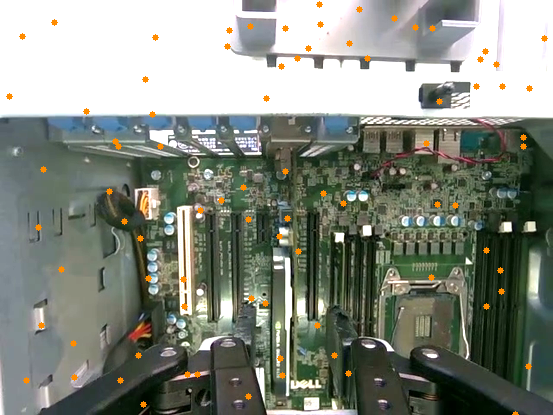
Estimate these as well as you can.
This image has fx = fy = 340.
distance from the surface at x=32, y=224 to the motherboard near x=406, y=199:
0.25 m
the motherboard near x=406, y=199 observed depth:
0.28 m
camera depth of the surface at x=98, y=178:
0.21 m
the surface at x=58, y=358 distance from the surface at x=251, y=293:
0.14 m
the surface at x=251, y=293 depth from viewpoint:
0.28 m
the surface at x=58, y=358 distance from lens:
0.17 m
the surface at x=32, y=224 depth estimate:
0.15 m
